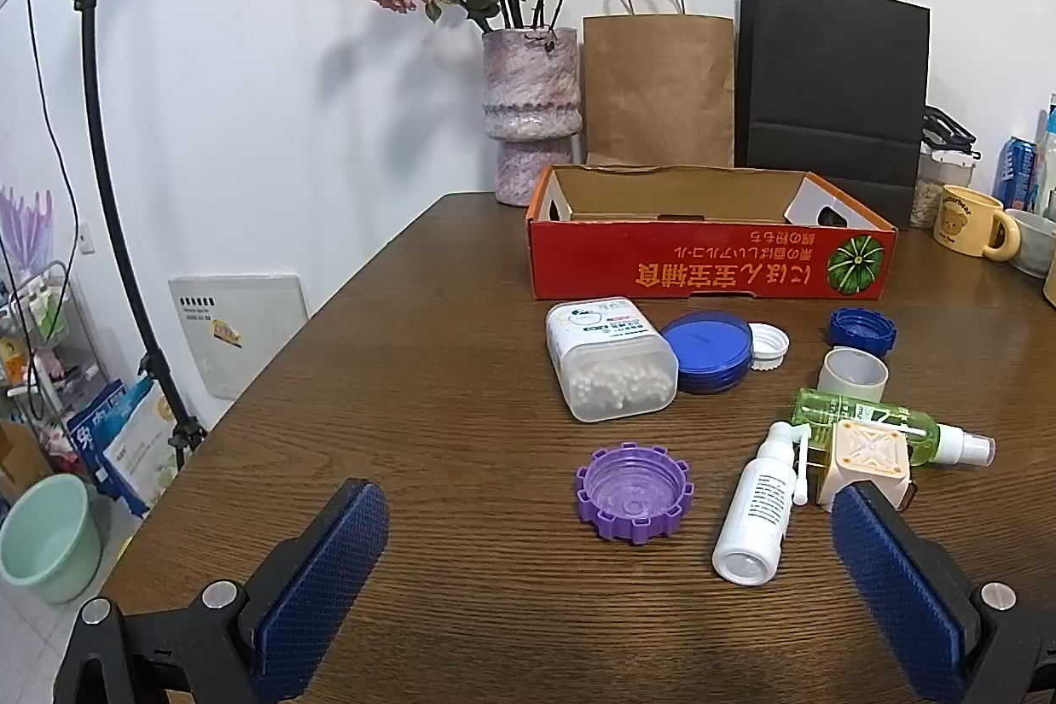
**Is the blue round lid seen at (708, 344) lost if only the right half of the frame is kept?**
no

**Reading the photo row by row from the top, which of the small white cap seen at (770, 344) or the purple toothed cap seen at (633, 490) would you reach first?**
the small white cap

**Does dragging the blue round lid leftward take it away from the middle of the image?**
no

